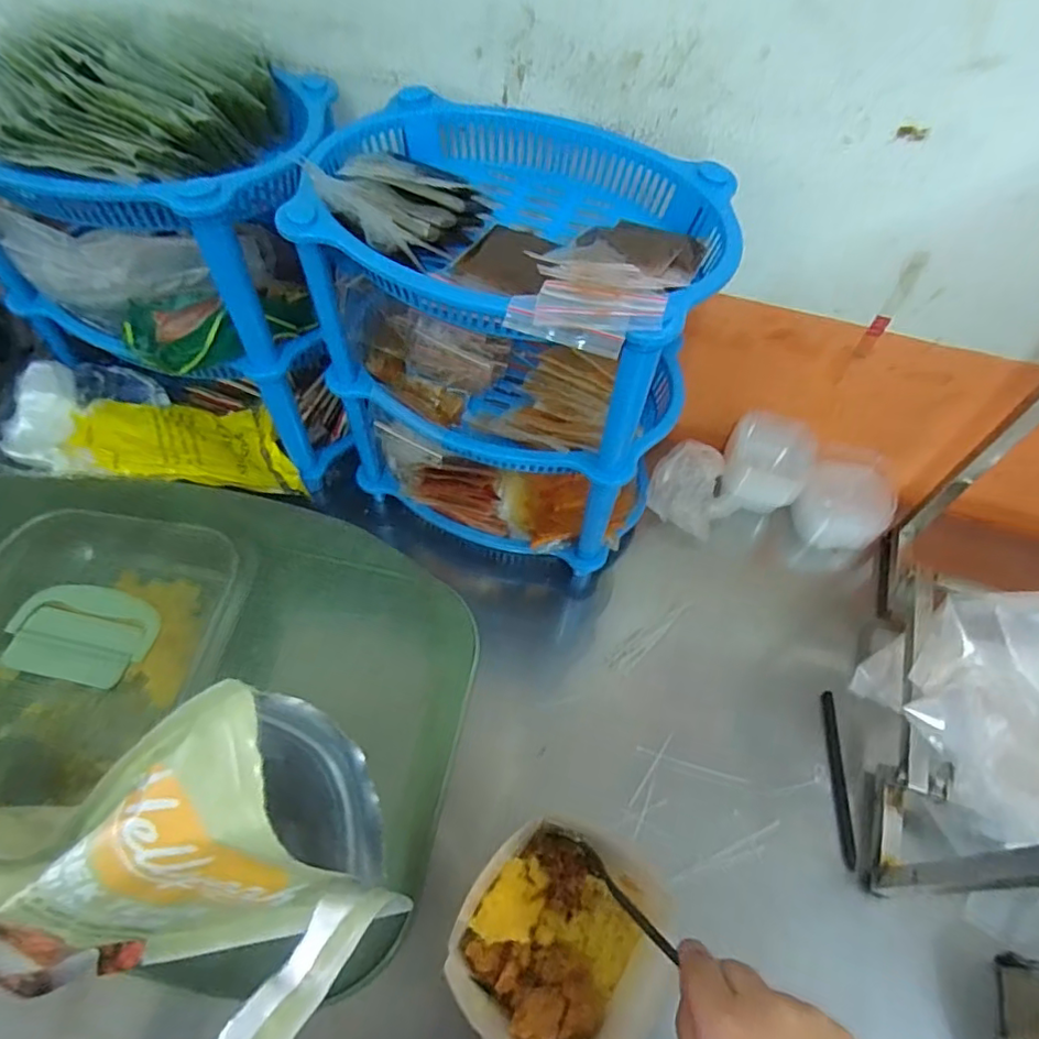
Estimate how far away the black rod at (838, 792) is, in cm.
52.8
